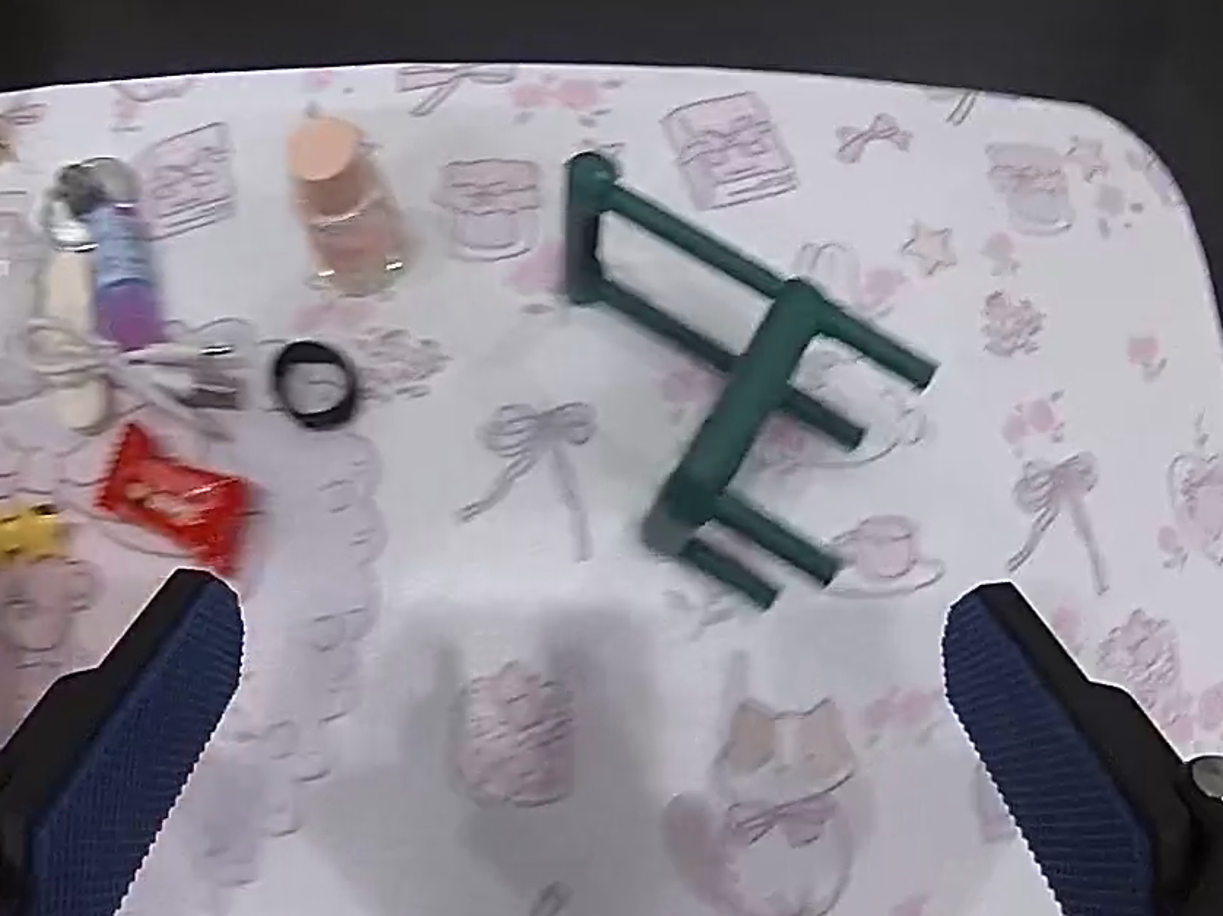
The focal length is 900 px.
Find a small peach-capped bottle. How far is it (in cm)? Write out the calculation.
Position in the image: (345, 207)
Opposite edges: (298, 218), (386, 187)
Apparent span = sqrt((386 - 298)**2 + (218 - 187)**2) = 93 px
Physical span ~ 2.5 cm
Distance from the camera = focal length * physical span / apparent span = 900 * 2.5 / 93 = 24.2 cm
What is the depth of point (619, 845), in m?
0.21
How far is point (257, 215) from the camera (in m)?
0.28
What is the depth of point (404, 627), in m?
0.23
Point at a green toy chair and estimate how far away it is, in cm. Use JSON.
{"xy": [736, 382], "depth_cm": 19.3}
